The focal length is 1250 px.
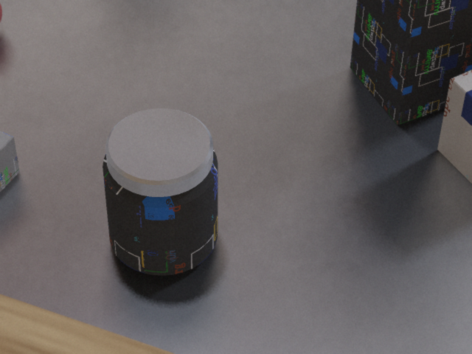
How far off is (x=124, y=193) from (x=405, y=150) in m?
0.24

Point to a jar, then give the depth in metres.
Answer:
(161,191), 0.783 metres

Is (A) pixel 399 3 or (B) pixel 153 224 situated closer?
(B) pixel 153 224

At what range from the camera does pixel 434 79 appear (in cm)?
93.1

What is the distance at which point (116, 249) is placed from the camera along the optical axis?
844 mm

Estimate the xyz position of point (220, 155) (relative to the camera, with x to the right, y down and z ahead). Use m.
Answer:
(-0.012, -0.016, 0.926)

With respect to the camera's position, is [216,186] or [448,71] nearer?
[216,186]

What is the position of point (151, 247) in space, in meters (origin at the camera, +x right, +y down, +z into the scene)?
(-0.055, 0.046, 0.819)

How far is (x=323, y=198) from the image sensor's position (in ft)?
2.94

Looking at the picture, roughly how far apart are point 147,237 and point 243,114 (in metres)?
0.18

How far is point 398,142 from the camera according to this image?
36.88 inches

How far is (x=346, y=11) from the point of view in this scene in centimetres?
104.1

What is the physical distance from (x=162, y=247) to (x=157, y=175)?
60mm

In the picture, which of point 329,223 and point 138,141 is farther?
point 329,223

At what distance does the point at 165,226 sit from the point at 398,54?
0.23 meters

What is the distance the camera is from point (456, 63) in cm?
93.0

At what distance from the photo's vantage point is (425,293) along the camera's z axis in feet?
2.75

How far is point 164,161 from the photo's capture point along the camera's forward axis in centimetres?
79.0
